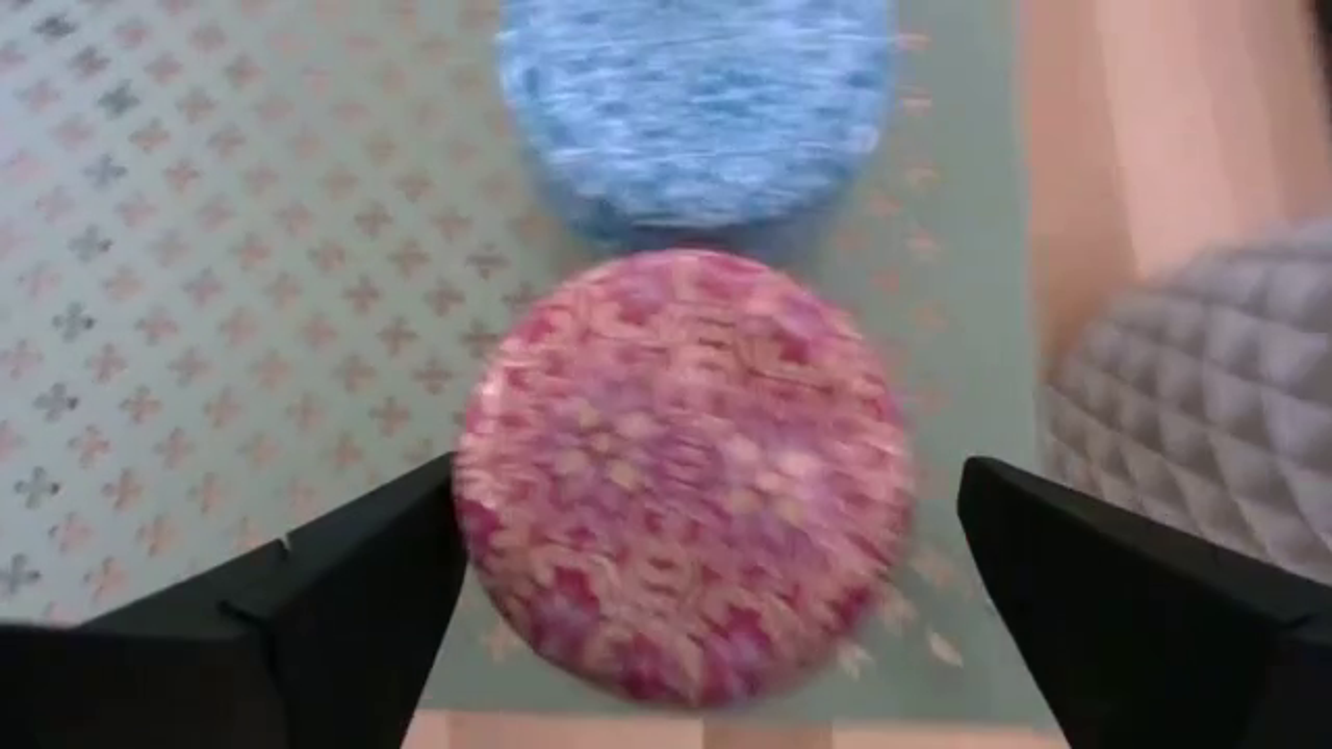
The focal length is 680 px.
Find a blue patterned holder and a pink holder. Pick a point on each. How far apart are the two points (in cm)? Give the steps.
Blue patterned holder: pixel (700, 105), depth ≈ 10.1 cm
Pink holder: pixel (687, 460), depth ≈ 9.0 cm
Gap across the image ≈ 5.2 cm
Depth gap = 10.1 - 9.0 = 1.1 cm
Total distance = √(gap across the image² + depth gap²) = √(5.2² + 1.1²) = 5.3 cm
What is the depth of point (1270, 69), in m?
0.302
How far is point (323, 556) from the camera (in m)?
0.070
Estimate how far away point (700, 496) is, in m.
0.089
